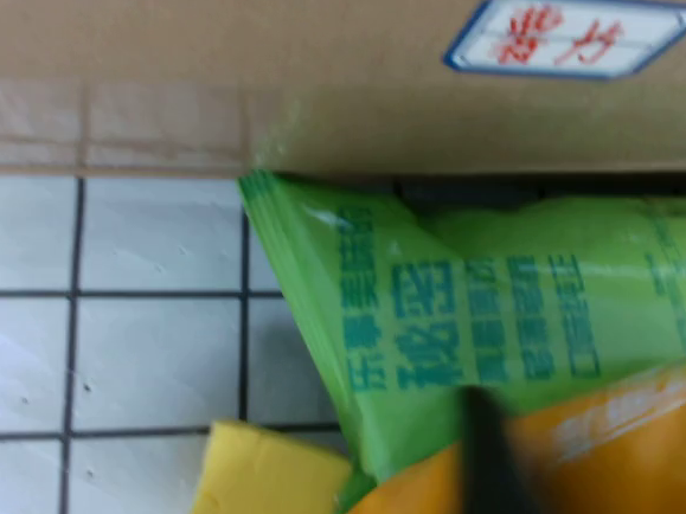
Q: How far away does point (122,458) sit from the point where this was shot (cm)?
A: Estimated at 20.4 cm.
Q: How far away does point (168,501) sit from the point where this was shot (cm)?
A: Estimated at 20.4 cm.
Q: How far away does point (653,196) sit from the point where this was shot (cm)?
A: Estimated at 19.9 cm.
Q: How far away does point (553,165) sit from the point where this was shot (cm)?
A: Estimated at 19.0 cm.
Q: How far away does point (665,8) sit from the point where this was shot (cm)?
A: Estimated at 11.6 cm.
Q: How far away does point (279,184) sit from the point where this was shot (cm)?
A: Estimated at 18.6 cm.
